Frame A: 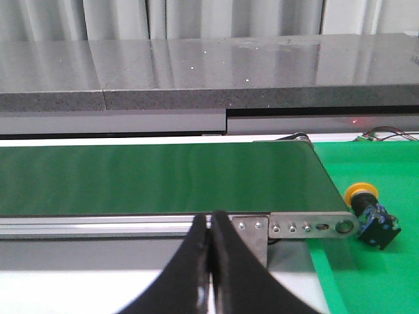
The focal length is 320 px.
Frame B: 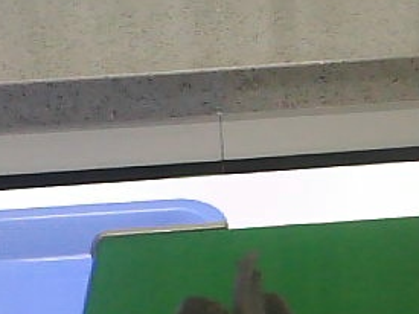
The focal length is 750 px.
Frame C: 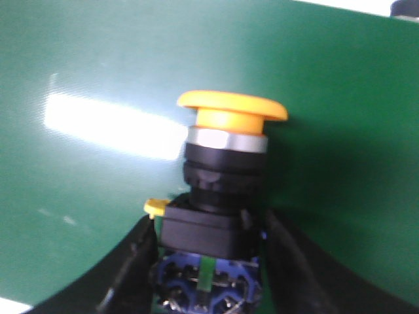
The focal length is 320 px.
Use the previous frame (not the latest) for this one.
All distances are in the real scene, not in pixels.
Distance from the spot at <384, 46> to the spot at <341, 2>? That's roughly 105 mm.
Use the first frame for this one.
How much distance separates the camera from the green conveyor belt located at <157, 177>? It's about 370 mm away.
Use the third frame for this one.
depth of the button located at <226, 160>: Depth: 97 mm.
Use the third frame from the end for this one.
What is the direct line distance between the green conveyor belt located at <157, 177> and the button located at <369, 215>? They're about 234 mm apart.
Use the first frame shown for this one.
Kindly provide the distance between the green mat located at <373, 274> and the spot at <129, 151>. ~315 mm
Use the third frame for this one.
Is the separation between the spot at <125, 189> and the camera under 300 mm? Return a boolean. true
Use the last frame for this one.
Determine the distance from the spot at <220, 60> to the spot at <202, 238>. My estimate is 72 mm.
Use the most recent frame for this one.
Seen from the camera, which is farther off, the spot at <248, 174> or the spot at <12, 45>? That would be the spot at <12, 45>.
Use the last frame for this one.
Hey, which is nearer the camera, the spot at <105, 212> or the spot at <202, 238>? The closer one is the spot at <202, 238>.
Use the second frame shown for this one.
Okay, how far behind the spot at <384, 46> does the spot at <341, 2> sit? Just about 90 mm.
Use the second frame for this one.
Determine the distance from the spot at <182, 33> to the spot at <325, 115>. My estimate is 142 mm.
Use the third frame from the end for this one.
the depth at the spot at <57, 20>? 1085 mm from the camera.
